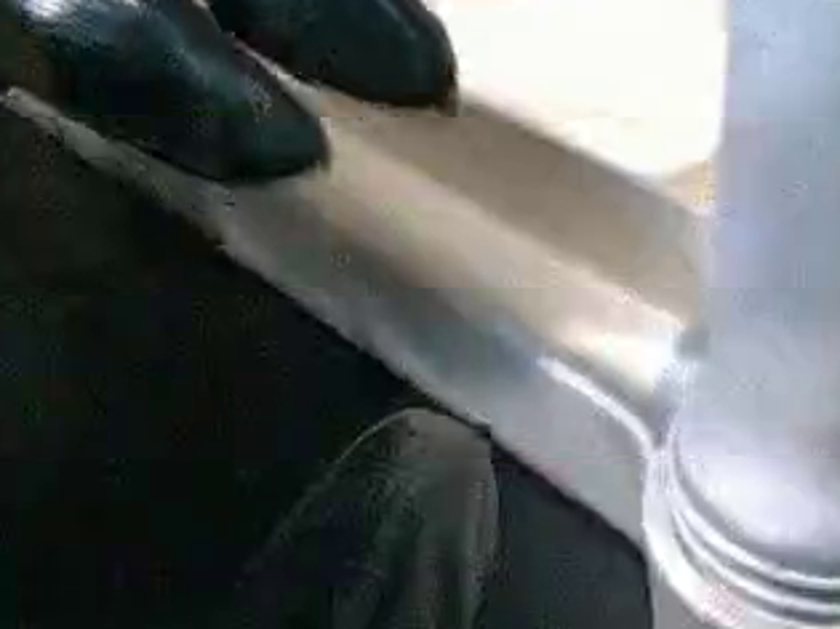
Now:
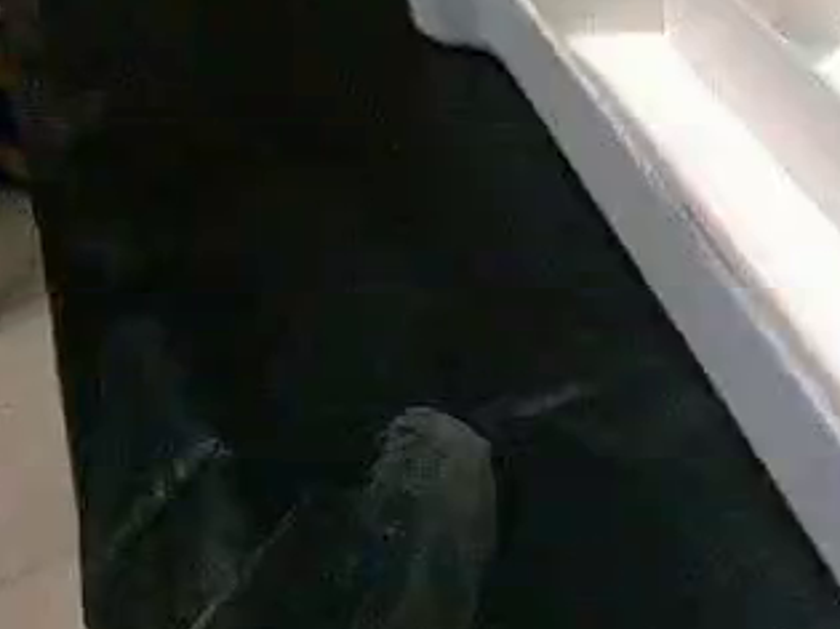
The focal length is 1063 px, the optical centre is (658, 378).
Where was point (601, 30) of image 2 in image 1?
hidden
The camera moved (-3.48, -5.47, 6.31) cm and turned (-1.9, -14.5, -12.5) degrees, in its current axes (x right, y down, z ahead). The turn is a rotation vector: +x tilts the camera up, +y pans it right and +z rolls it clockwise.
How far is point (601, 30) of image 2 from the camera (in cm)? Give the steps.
Same point in image 1: hidden, so can't triangulate
Estimated depth: about 31.8 cm
